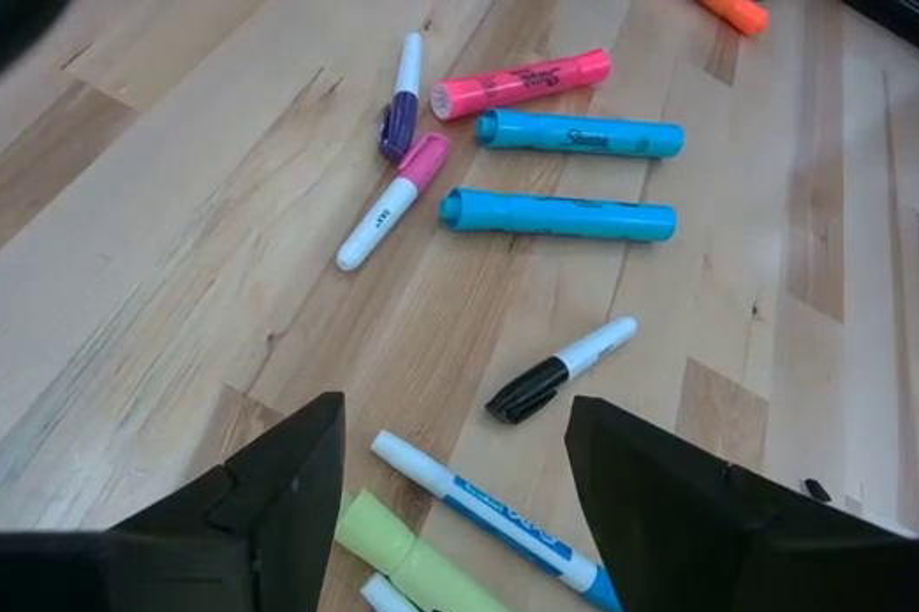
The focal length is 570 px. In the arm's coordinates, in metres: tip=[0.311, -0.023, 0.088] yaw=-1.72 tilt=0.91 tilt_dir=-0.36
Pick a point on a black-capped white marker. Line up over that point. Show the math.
Black-capped white marker: pixel (523, 396)
Going straight down, the gripper lands at: (371, 513)
Gap right in the image: about 0.058 m
Gap up in the image: about 0.048 m
Image right, in the arm's axes = (cos(yaw), sin(yaw)) = (cos(-1.72), sin(-1.72)) = (-0.149, -0.989)
Image up, in the arm's axes = (-sin(yaw), cos(yaw)) = (0.989, -0.149)
Move = gap right * image right + gap up * image up = 0.058 * (-0.149, -0.989) + 0.048 * (0.989, -0.149) = (0.039, -0.065) m
New position = tip + move = (0.311, -0.023) + (0.039, -0.065) = (0.350, -0.088) m
Distance to move = sqrt(0.039^2 + (-0.065)^2) = 0.076 m
Already lined up (within 0.02 m)? 0.076 >= 0.02, so no
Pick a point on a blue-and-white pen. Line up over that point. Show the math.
Blue-and-white pen: pixel (548, 553)
Going straight down, the gripper lands at: (371, 513)
Gap right in the image: about 0.064 m
Gap up in the image: about -0.009 m
Image right, in the arm's axes = (cos(yaw), sin(yaw)) = (cos(-1.72), sin(-1.72)) = (-0.149, -0.989)
Image up, in the arm's axes = (-sin(yaw), cos(yaw)) = (0.989, -0.149)
Move = gap right * image right + gap up * image up = 0.064 * (-0.149, -0.989) + (-0.009) * (0.989, -0.149) = (-0.018, -0.062) m
New position = tip + move = (0.311, -0.023) + (-0.018, -0.062) = (0.293, -0.085) m
Distance to move = sqrt((-0.018)^2 + (-0.062)^2) = 0.065 m
Already lined up (within 0.02 m)? 0.065 >= 0.02, so no
